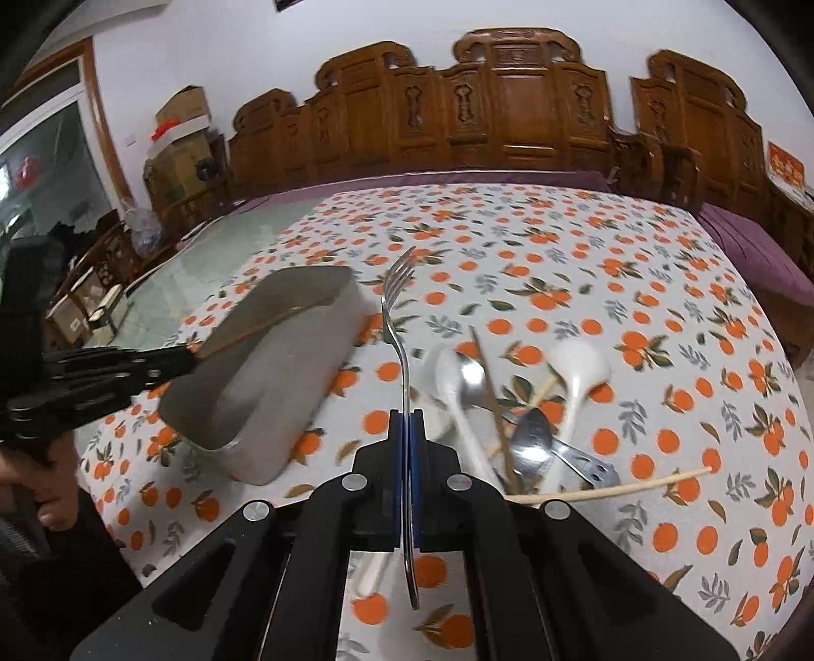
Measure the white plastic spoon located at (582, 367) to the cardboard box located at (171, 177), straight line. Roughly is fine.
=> 2227 mm.
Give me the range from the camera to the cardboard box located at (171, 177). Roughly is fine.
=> 1345 mm.
